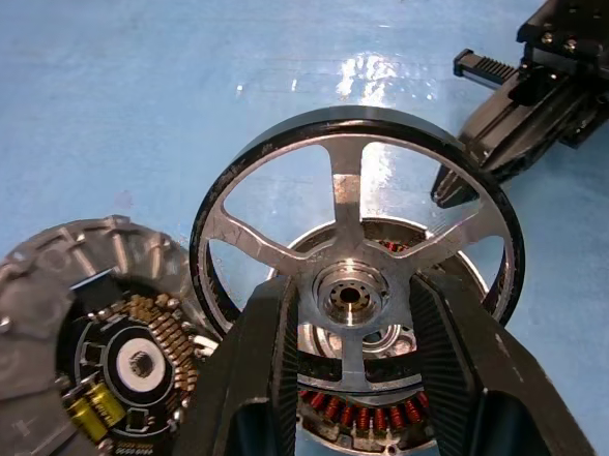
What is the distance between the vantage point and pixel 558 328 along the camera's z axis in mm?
180

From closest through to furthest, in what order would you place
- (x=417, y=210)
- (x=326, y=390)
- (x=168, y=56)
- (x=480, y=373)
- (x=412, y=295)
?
(x=480, y=373) < (x=412, y=295) < (x=326, y=390) < (x=417, y=210) < (x=168, y=56)

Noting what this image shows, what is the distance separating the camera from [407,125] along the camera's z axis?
0.270ft

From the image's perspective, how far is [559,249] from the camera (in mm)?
197

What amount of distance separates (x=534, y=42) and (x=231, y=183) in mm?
152

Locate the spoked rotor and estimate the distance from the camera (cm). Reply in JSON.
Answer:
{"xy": [354, 210], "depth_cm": 9.3}

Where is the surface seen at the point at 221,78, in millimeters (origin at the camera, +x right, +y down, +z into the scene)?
(-64, -116, 315)

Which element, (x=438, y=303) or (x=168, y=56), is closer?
(x=438, y=303)

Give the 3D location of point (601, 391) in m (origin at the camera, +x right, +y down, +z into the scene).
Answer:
(0.127, 0.070, 0.167)

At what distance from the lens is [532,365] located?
0.064 metres

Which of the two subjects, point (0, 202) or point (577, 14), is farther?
point (0, 202)

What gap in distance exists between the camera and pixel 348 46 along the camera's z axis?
31.5 cm

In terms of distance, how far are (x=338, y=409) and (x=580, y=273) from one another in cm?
13.7

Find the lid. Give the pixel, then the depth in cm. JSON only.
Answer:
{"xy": [80, 360], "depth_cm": 10.3}

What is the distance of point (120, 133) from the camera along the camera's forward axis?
0.301 meters

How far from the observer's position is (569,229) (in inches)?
7.91

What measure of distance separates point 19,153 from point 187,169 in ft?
0.449

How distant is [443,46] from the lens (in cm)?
30.7

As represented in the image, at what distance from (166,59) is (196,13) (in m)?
0.054
